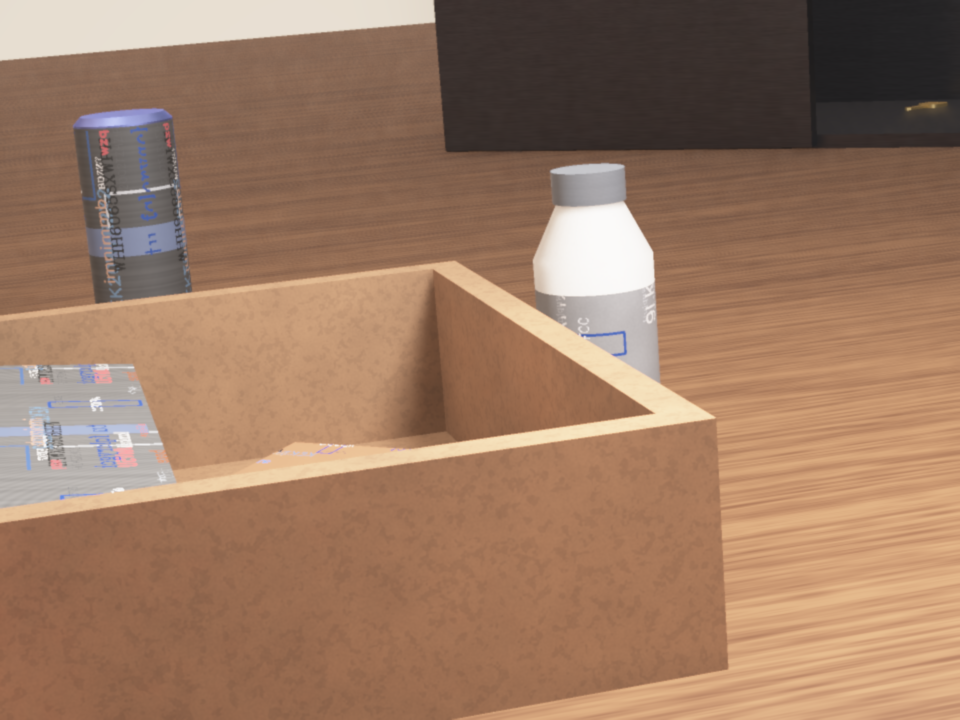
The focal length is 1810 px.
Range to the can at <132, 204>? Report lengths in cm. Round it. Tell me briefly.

I'd estimate 96 centimetres.

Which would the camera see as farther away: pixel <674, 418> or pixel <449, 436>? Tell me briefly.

The farther one is pixel <449, 436>.

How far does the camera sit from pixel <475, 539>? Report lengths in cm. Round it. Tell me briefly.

The camera is 49 centimetres from pixel <475, 539>.

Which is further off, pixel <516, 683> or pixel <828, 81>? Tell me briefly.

Pixel <828, 81>, I'd say.

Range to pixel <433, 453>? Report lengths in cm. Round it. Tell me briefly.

About 49 centimetres.

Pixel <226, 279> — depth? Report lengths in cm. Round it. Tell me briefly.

Somewhere near 123 centimetres.

